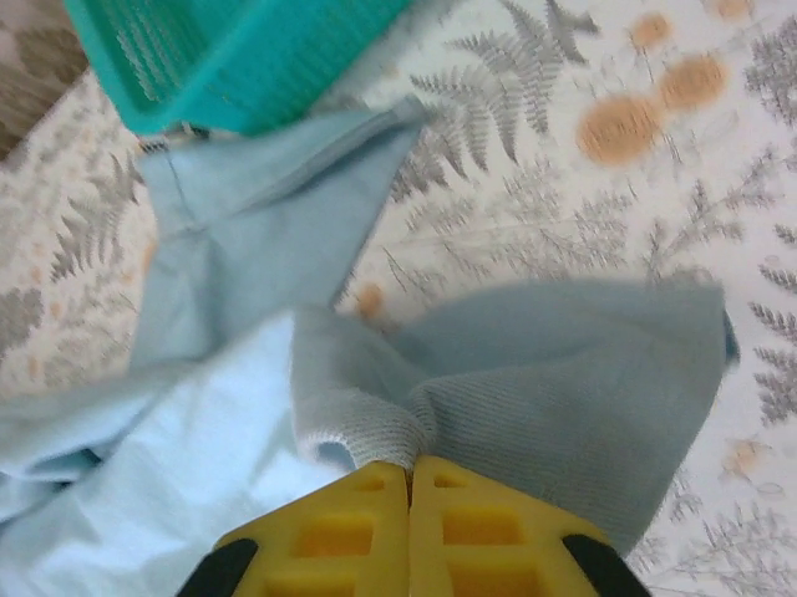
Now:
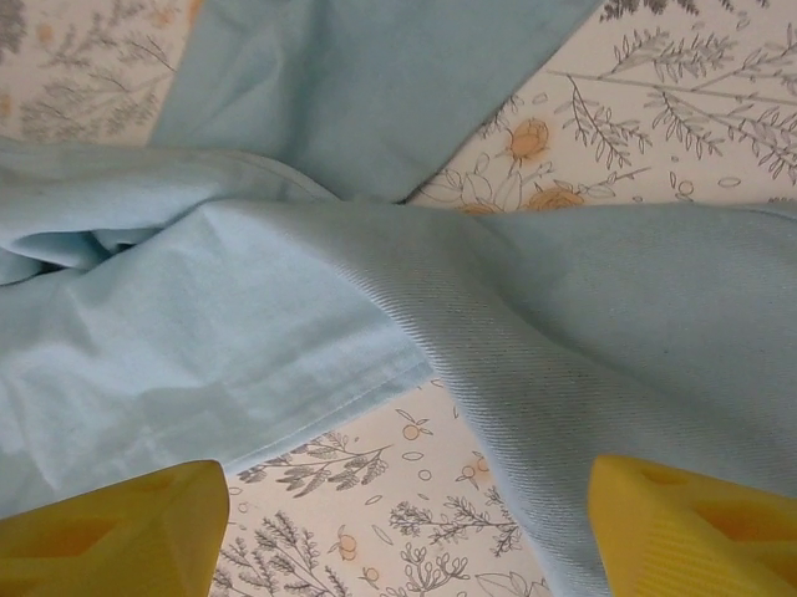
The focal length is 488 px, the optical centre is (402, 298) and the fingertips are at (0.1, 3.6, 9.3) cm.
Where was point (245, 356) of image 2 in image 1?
[212, 507]
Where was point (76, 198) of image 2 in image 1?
[62, 426]
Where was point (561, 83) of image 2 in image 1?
[379, 253]
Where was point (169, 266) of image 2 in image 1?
[135, 454]
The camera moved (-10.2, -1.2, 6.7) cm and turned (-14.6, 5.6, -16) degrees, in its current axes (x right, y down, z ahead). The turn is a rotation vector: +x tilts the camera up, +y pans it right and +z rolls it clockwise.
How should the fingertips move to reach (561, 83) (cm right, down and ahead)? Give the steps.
In image 1: (379, 253)
Lens distortion: small
Without the rotation = (379, 253) rotated by (14.6, -5.6, 16) degrees = (361, 110)
Parallax in x = 361 - 561 = -200 px
Pixels from centre = 361 - 402 = -41 px
Depth = (focal length * move right - pixels from centre * move ahead) / parallax = (488 * (-10.2) - (-41) * 6.7) / (-200) = (-4977.6 - (-274.7)) / (-200) = -4702.9 / (-200) = 23.5 cm
Right of the camera = (x - centre x) * depth / focal length = (561 - 402) * 23.5 / 488 = 7.7 cm
Down from the camera = (y - centre y) * depth / focal length = (83 - 298) * 23.5 / 488 = -10.4 cm
From the fingertips = (right, down, depth) - fingertips = (7.7, -10.4, 23.5) - (0.1, 3.6, 9.3) = (7.6, -14.0, 14.2) cm
Between the fingers? no
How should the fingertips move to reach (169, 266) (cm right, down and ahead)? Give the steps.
In image 1: (135, 454)
Lens distortion: small
Without the rotation = (135, 454) rotated by (14.6, -5.6, 16) degrees = (62, 244)
Parallax in x = 62 - 169 = -107 px
Pixels from centre = 62 - 402 = -340 px
Depth = (focal length * move right - pixels from centre * move ahead) / parallax = (488 * (-10.2) - (-340) * 6.7) / (-107) = (-4977.6 - (-2278)) / (-107) = -2699.6 / (-107) = 25.2 cm
Right of the camera = (x - centre x) * depth / focal length = (169 - 402) * 25.2 / 488 = -12.0 cm
Down from the camera = (y - centre y) * depth / focal length = (266 - 298) * 25.2 / 488 = -1.7 cm
From the fingertips = (right, down, depth) - fingertips = (-12.0, -1.7, 25.2) - (0.1, 3.6, 9.3) = (-12.1, -5.3, 15.9) cm
Between the fingers? no
